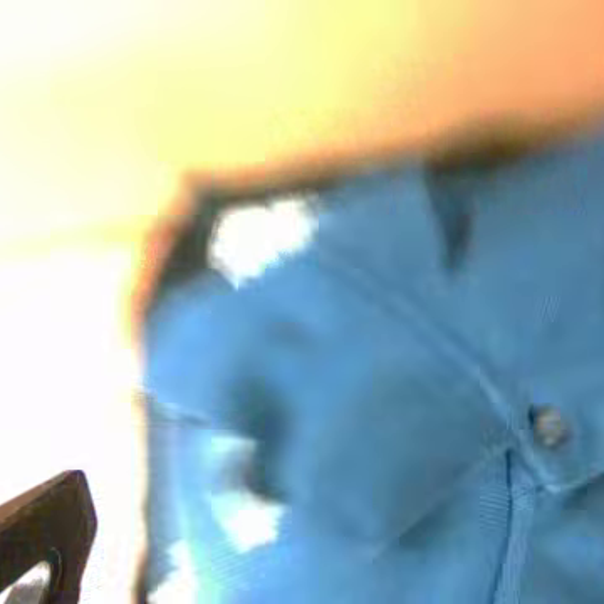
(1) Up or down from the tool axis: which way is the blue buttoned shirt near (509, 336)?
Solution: Down.
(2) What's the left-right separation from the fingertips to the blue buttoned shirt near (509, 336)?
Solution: Right: 5.3 centimetres.
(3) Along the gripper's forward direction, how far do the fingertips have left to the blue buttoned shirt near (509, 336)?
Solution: ~11.1 centimetres.
